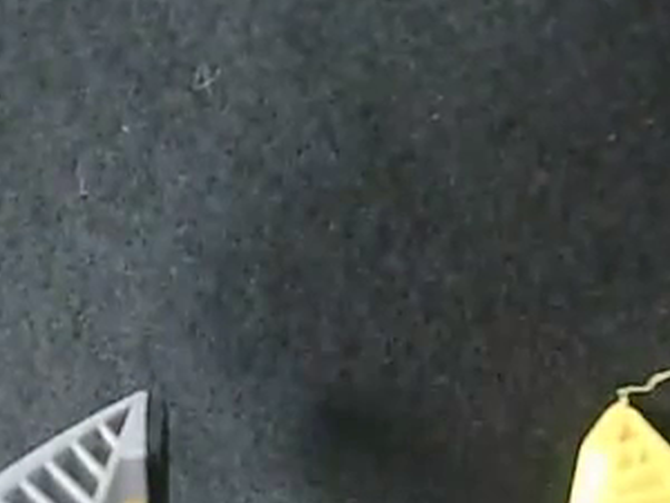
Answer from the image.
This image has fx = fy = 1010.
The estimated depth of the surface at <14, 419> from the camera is 154 mm.
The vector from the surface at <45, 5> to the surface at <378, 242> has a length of 65 mm.
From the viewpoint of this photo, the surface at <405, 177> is 137 mm away.
